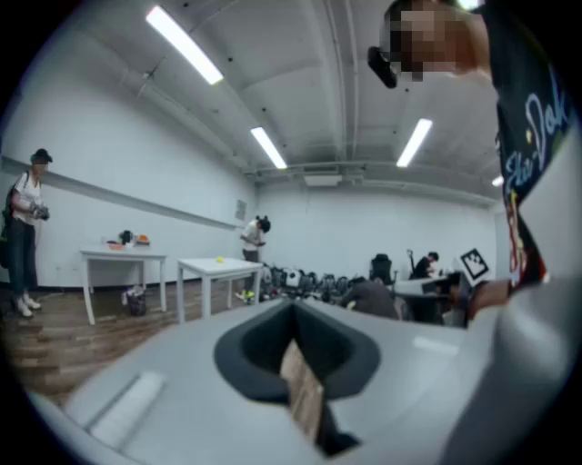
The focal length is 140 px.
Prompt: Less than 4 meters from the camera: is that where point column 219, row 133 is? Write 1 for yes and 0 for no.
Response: 1

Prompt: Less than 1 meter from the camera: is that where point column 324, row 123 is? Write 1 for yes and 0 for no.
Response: 0

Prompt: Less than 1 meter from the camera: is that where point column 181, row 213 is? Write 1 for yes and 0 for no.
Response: 0

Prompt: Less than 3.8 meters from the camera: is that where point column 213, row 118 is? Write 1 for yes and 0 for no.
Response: 1

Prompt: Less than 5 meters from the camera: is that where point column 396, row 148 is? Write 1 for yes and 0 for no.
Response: 1

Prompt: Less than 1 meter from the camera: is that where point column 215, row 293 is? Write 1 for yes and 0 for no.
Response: 0

